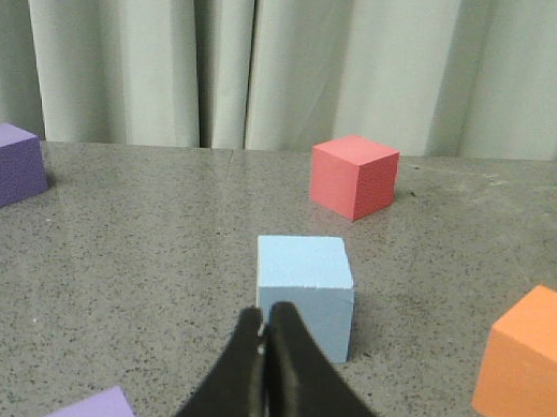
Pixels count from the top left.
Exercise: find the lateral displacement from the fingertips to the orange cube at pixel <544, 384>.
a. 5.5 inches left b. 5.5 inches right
b. 5.5 inches right

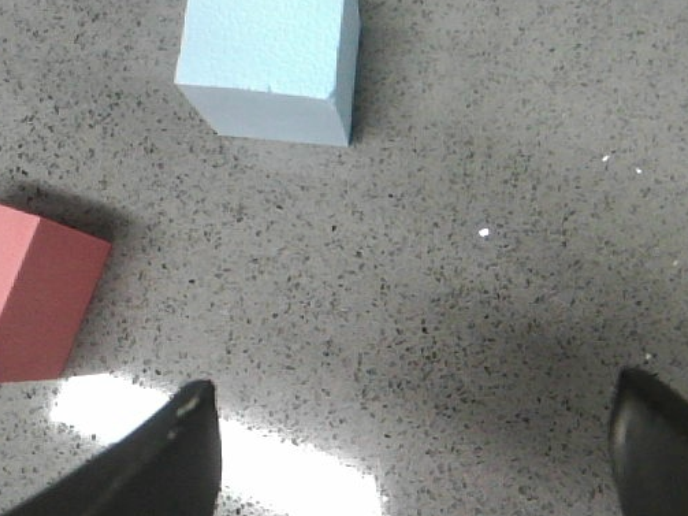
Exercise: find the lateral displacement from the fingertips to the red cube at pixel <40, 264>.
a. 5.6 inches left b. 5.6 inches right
a. 5.6 inches left

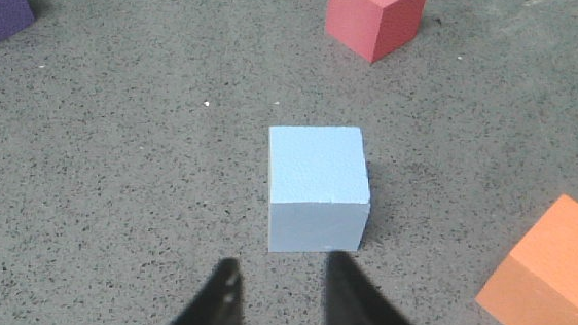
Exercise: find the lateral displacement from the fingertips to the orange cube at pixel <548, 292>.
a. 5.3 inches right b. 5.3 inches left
a. 5.3 inches right

